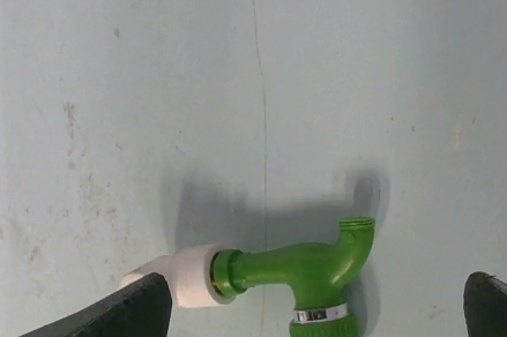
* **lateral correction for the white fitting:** left
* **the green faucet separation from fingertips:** 0.115 metres
